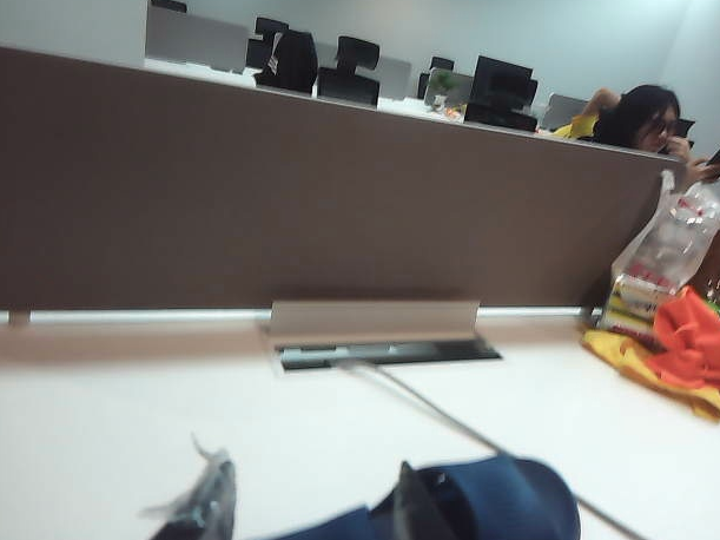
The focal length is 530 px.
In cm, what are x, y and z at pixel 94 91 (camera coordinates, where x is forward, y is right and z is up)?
(59.0, -29.0, 19.5)

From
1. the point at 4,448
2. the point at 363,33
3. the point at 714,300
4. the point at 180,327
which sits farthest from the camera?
the point at 363,33

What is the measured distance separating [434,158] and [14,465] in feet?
2.006

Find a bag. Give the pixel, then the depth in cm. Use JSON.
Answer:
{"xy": [674, 236], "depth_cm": 91.3}

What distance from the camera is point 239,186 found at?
2.282ft

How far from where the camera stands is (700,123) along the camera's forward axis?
4.173m

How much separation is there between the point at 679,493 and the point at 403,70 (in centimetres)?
355.5

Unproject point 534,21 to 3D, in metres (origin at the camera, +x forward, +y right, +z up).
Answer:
(4.146, 1.353, 1.926)

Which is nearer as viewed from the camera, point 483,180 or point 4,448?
point 4,448

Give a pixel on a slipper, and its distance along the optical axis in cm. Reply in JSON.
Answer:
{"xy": [509, 506], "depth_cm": 43.0}

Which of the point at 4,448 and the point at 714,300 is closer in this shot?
the point at 4,448

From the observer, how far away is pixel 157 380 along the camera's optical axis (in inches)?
25.40

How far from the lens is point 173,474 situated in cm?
52.3

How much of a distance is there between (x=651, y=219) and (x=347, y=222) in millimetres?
562

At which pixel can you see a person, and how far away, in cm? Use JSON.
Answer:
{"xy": [646, 119], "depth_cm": 176.8}

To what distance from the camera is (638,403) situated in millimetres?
824

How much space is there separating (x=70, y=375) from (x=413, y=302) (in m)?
0.491

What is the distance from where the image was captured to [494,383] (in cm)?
79.5

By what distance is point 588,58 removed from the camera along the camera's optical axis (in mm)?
4295

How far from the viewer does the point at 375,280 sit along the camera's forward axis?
844 millimetres
